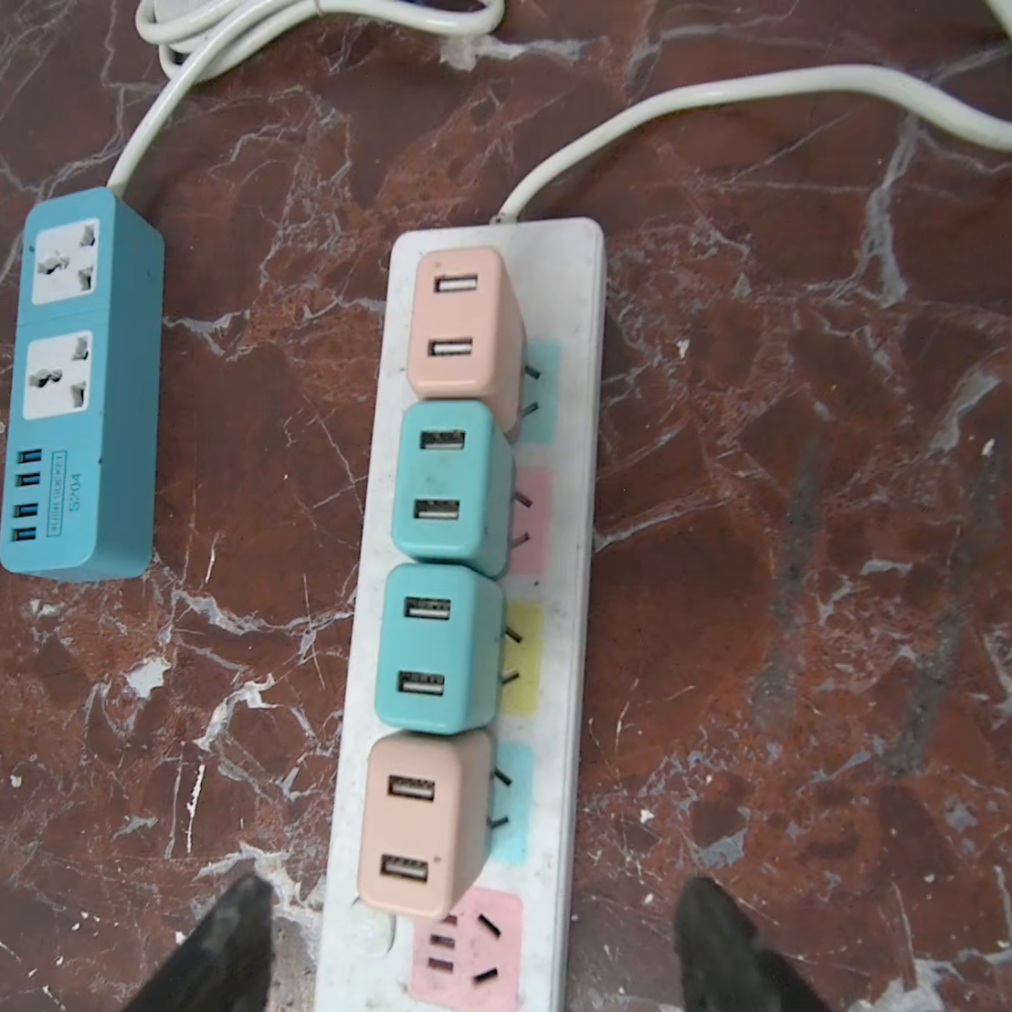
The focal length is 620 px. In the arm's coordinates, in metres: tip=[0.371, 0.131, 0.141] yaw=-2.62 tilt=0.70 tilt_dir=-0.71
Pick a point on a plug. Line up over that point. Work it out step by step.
Plug: pixel (425, 819)
Where the gripper would land: (546, 788)
Error right in the picture ≈ -0.025 m
Error up in the picture ≈ -0.001 m
Picture right, in the arm's axes = (cos(yaw), sin(yaw)) = (cos(-2.62), sin(-2.62)) = (-0.867, -0.498)
Picture up, in the arm's axes = (-sin(yaw), cos(yaw)) = (0.498, -0.867)
Move = error right × picture right + error up × picture up = -0.025 × (-0.867, -0.498) + (-0.001) × (0.498, -0.867) = (0.021, 0.013) m
New position = tip + move = (0.371, 0.131) + (0.021, 0.013) = (0.392, 0.144) m
Distance to move = √(0.021² + 0.013²) = 0.025 m
Lined up before the move (within 0.02 m)? 0.025 ≥ 0.02, so no
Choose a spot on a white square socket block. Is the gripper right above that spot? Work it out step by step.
White square socket block: pixel (65, 276)
Where the gripper would land: (546, 788)
Error right in the picture ≈ -0.205 m
Error up in the picture ≈ 0.194 m
Picture right, in the arm's axes = (cos(yaw), sin(yaw)) = (cos(-2.62), sin(-2.62)) = (-0.867, -0.498)
Picture up, in the arm's axes = (-sin(yaw), cos(yaw)) = (0.498, -0.867)
Move = error right × picture right + error up × picture up = -0.205 × (-0.867, -0.498) + 0.194 × (0.498, -0.867) = (0.274, -0.066) m
New position = tip + move = (0.371, 0.131) + (0.274, -0.066) = (0.645, 0.065) m
Distance to move = √(0.274² + (-0.066)²) = 0.282 m
Lined up (within 0.02 m)? 0.282 ≥ 0.02, so no
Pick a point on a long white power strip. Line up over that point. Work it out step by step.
Long white power strip: pixel (388, 995)
Where the gripper would land: (546, 788)
Error right in the picture ≈ -0.051 m
Error up in the picture ≈ -0.059 m
Picture right, in the arm's axes = (cos(yaw), sin(yaw)) = (cos(-2.62), sin(-2.62)) = (-0.867, -0.498)
Picture up, in the arm's axes = (-sin(yaw), cos(yaw)) = (0.498, -0.867)
Move = error right × picture right + error up × picture up = -0.051 × (-0.867, -0.498) + (-0.059) × (0.498, -0.867) = (0.015, 0.077) m
New position = tip + move = (0.371, 0.131) + (0.015, 0.077) = (0.386, 0.208) m
Distance to move = √(0.015² + 0.077²) = 0.078 m
Lined up before the move (within 0.02 m)? 0.078 ≥ 0.02, so no
